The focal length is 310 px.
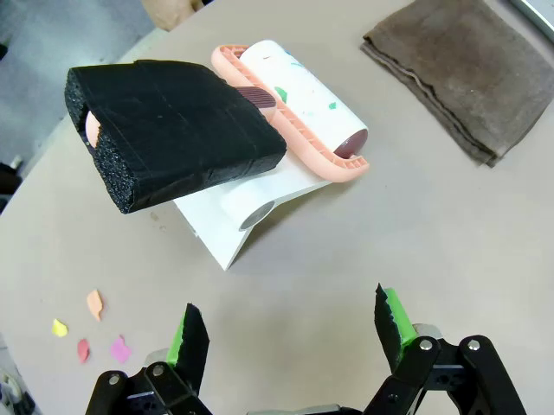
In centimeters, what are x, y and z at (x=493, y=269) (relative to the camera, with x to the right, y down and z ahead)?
(17.6, 3.8, 22.0)

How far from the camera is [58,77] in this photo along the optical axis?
3.371 feet

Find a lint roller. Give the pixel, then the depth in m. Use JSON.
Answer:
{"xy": [299, 94], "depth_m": 0.190}

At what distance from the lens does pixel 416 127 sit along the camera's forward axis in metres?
0.239

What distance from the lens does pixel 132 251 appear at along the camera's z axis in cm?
25.8

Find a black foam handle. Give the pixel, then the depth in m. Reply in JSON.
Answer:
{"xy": [174, 129], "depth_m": 0.114}

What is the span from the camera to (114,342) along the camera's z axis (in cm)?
25.2

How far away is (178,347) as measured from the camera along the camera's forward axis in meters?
0.103

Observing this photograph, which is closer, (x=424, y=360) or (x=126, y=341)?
(x=424, y=360)

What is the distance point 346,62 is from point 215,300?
23.6 centimetres

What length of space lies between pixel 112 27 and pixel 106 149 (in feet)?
4.684

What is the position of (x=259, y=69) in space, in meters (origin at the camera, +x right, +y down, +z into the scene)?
(-0.016, -0.105, 0.195)

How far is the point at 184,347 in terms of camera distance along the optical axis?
10.8 centimetres

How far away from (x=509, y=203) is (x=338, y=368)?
203 mm

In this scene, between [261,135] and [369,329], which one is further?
[369,329]

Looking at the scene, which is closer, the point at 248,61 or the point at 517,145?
the point at 248,61

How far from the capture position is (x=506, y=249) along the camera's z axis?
21.9cm

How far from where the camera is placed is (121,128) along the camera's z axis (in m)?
0.099

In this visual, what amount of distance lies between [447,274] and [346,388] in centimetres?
12.3
